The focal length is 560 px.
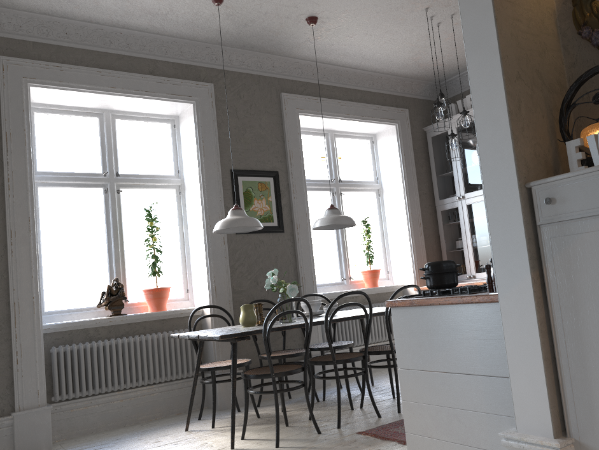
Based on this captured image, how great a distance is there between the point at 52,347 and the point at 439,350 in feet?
10.4

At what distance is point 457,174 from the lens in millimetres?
6396

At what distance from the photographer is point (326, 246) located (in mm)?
10691

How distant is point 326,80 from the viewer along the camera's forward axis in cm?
615

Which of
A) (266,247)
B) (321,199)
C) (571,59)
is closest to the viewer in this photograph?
(571,59)

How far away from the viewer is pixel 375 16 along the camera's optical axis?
16.4 ft

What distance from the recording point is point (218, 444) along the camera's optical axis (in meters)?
3.77

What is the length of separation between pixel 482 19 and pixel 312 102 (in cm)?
369

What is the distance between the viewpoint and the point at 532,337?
2194 mm

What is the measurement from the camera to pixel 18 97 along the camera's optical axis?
14.6ft

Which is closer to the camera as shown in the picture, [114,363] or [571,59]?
[571,59]

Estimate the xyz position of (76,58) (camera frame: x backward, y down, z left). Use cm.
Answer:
(-477, -138, 184)

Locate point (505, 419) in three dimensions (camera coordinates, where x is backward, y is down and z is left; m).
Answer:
(-2.37, 0.83, -0.88)

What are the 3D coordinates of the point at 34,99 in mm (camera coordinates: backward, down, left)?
(-4809, -1046, 2201)

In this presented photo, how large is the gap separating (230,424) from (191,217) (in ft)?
6.45

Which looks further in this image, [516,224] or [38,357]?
[38,357]

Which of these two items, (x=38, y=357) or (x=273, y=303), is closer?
(x=38, y=357)

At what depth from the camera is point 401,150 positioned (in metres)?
6.58

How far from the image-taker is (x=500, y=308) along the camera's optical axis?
91.4 inches

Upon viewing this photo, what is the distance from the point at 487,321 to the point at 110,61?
3926 millimetres

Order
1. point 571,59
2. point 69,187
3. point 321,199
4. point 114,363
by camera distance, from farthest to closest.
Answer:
1. point 321,199
2. point 69,187
3. point 114,363
4. point 571,59

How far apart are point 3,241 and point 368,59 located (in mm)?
3858

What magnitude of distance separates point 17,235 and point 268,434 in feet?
7.77
